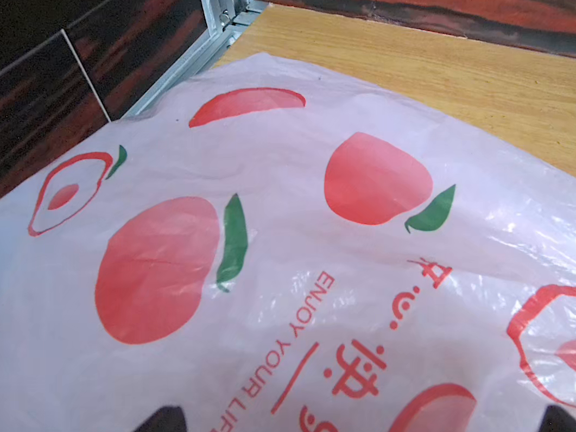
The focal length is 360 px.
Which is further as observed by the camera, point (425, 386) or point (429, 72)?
point (429, 72)

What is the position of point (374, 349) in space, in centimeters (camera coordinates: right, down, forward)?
(3.1, 4.4, 12.5)

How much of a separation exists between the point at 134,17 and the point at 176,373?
0.318m

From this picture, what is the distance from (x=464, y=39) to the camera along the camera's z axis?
0.328 m

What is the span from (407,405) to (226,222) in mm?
97

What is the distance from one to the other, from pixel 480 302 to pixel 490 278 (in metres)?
0.012

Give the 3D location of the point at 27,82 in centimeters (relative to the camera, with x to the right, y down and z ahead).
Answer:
(-17.0, -8.4, 28.6)

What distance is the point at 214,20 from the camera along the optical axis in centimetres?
43.4

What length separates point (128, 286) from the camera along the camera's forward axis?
0.511 ft

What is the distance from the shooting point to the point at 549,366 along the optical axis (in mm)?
118

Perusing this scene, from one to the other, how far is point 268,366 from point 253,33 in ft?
1.033

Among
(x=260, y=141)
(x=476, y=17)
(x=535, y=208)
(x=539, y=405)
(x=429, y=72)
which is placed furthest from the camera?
(x=476, y=17)

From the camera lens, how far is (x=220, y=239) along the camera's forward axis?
0.158m

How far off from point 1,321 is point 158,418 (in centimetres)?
11.0

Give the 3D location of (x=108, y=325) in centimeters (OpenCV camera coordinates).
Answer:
(-6.4, 3.8, 15.0)

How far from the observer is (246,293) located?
0.144 meters

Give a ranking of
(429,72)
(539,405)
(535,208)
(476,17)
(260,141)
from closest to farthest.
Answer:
1. (539,405)
2. (535,208)
3. (260,141)
4. (429,72)
5. (476,17)

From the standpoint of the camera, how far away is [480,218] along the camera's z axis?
0.152 m

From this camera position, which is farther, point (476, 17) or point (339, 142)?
point (476, 17)

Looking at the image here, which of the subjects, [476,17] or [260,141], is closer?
[260,141]

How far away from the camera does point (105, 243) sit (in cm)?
17.1

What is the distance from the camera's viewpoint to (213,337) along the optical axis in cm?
13.9

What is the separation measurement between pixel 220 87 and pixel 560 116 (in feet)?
0.827
